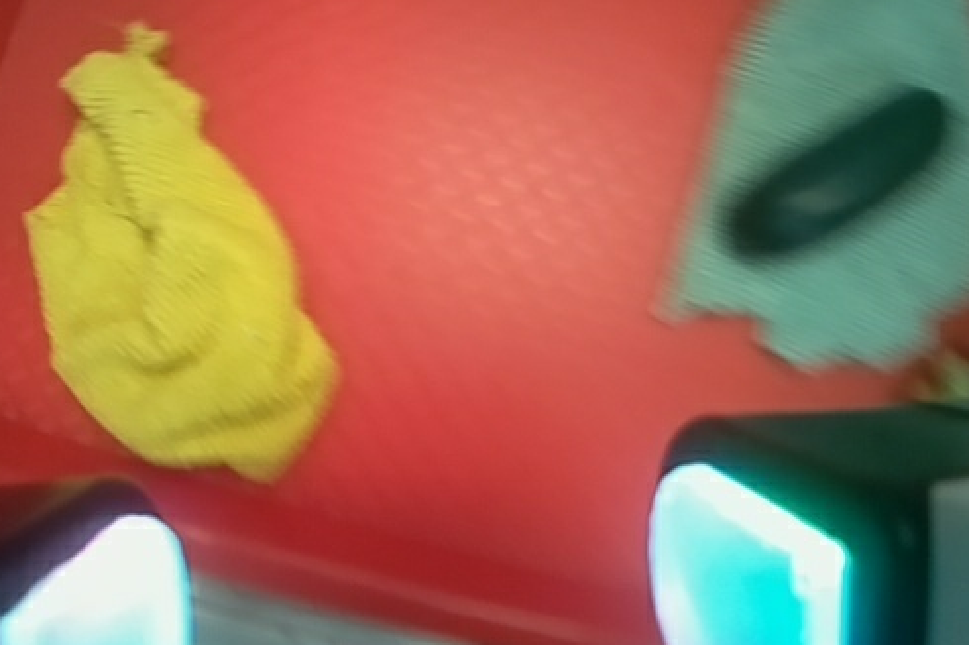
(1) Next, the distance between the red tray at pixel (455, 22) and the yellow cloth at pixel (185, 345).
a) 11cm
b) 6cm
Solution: a)
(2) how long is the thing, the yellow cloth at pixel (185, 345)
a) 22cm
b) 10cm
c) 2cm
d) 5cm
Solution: b)
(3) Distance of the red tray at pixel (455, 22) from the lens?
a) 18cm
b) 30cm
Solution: a)
